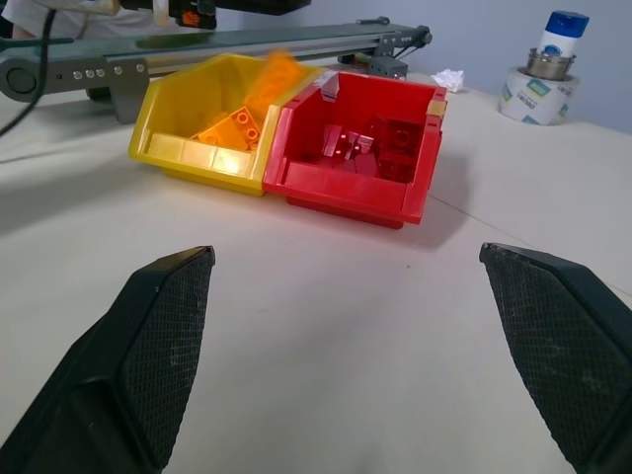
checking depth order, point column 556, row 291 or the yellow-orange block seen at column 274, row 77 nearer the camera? Point column 556, row 291
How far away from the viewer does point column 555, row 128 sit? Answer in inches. 21.8 in
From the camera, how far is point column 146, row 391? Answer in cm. 6.4 cm
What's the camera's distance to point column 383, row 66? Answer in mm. 641 mm
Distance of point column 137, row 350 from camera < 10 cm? Yes
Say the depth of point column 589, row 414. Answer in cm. 6.5 cm
